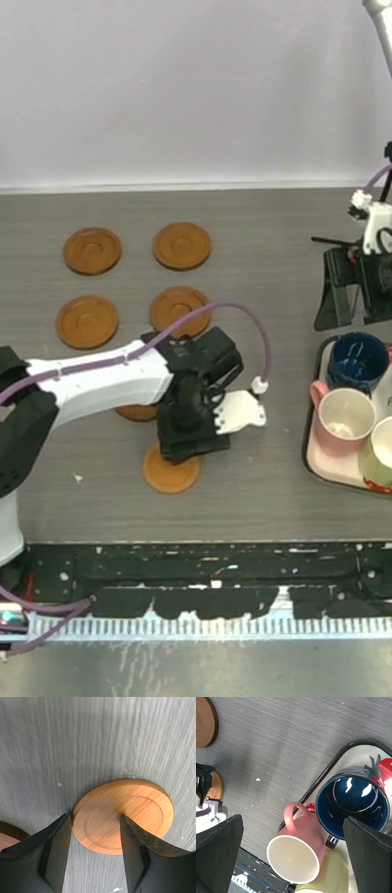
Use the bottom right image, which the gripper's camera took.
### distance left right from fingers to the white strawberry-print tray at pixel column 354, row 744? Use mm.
Should be 88mm right.

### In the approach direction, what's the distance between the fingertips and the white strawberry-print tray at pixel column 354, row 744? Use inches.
Roughly 6in ahead of the tips.

